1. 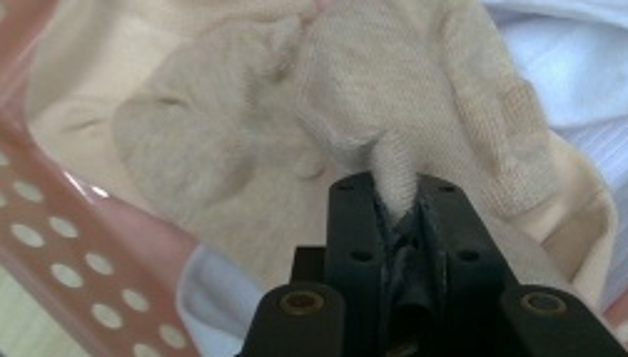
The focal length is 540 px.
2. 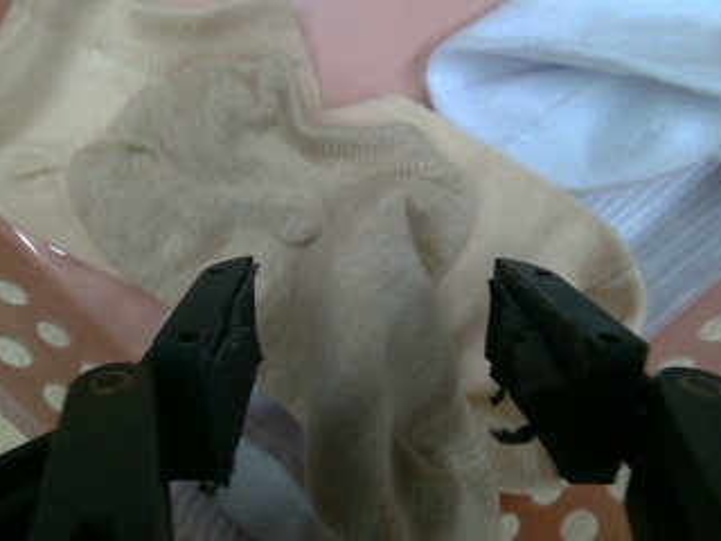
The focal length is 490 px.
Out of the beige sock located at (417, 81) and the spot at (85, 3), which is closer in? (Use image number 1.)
The beige sock located at (417, 81), it seems.
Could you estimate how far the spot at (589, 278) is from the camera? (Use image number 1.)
The depth is 11.7 cm.
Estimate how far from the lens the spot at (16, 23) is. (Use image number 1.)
The camera is 17.4 cm from the spot at (16, 23).
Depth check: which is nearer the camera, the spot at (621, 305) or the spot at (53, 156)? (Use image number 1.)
The spot at (621, 305) sits closer.
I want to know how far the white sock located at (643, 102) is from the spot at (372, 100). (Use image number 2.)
Roughly 6.6 cm.
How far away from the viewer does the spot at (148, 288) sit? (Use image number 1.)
I'd estimate 16.9 cm.
